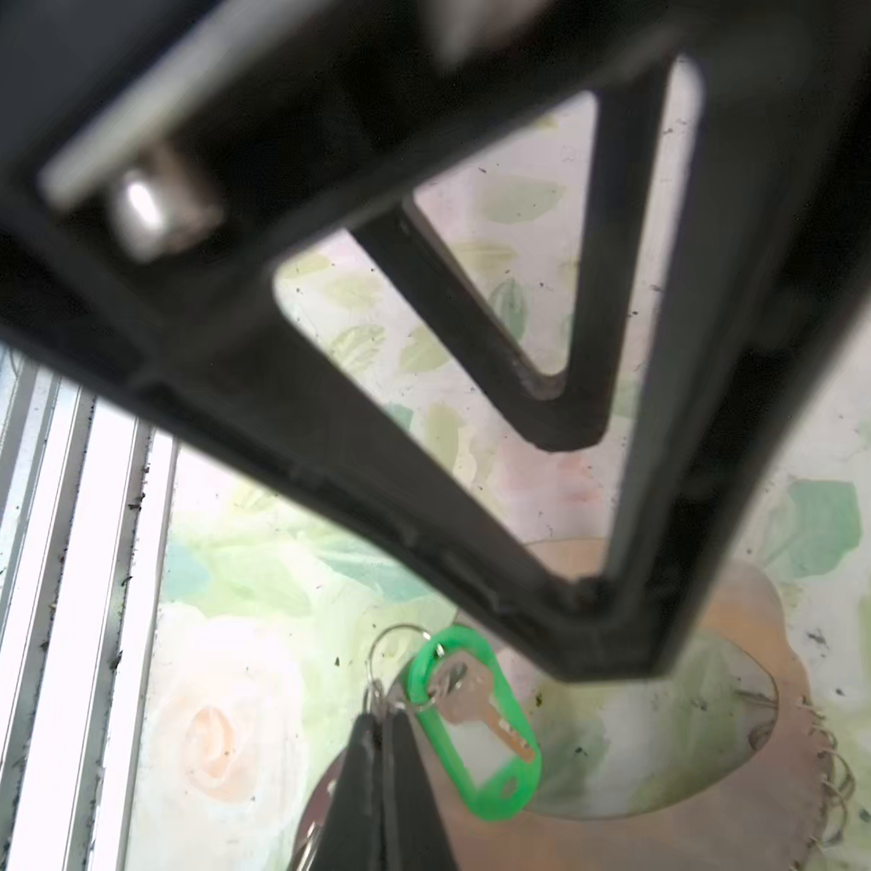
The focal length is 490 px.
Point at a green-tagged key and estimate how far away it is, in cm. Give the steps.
Position in the image: (474, 721)
Opposite edges: (431, 638), (518, 810)
Apparent size = √((518 − 431)² + (810 − 638)²) = 193 px
True size ≈ 4.6 cm
Distance = focal length × true size / apparent size = 490 × 4.6 / 193 = 11.7 cm
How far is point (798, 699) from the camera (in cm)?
17.2
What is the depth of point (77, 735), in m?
0.18
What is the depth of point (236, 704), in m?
0.18
